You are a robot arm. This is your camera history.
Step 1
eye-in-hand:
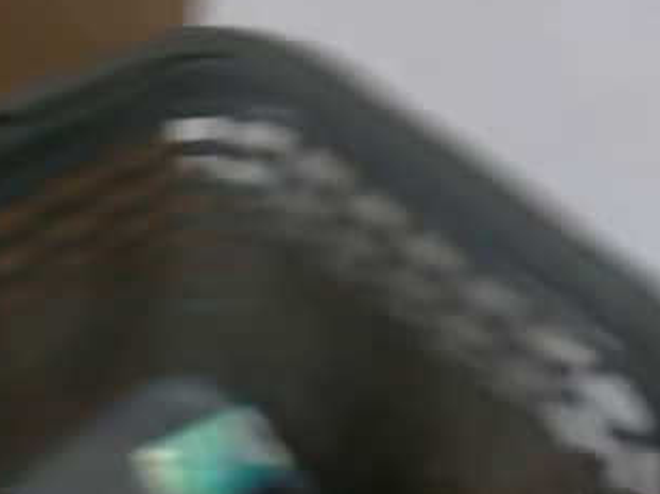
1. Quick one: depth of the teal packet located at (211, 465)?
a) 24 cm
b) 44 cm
b
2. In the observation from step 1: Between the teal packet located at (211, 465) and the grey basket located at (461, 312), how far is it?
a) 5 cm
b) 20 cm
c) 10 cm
b
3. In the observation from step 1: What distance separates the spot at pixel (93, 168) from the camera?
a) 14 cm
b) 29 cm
b
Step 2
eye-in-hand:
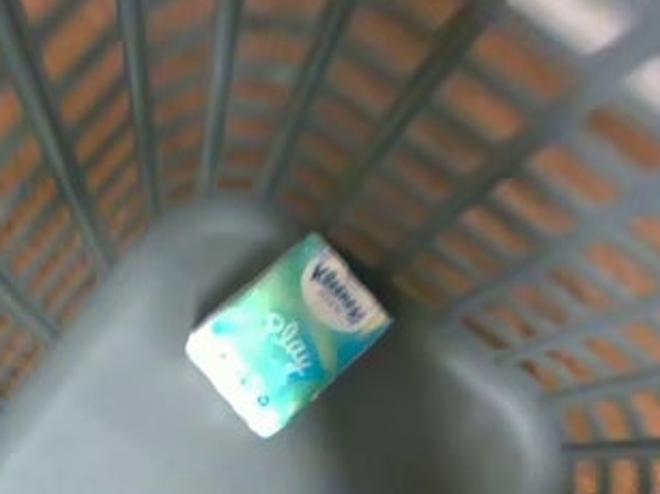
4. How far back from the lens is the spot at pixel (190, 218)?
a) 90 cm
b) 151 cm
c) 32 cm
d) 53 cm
c
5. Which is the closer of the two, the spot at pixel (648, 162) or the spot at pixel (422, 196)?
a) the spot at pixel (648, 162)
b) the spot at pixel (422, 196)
a
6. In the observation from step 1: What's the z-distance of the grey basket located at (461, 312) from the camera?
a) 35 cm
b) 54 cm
a
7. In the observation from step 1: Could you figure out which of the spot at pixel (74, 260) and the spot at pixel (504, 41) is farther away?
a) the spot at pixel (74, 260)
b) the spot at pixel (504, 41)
b
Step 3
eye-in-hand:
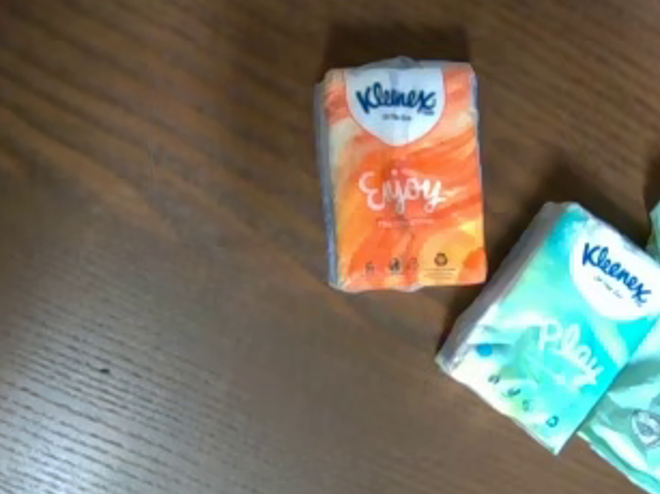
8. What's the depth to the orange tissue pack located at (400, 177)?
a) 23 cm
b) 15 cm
a
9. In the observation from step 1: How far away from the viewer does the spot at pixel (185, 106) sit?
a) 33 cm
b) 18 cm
a
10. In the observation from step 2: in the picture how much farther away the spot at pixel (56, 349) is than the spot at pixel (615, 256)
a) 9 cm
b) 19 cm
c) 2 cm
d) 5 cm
d
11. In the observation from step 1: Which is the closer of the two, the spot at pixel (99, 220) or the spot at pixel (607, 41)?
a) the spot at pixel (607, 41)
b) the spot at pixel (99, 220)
b
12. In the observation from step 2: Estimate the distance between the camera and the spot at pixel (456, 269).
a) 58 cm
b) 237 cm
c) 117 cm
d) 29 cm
d
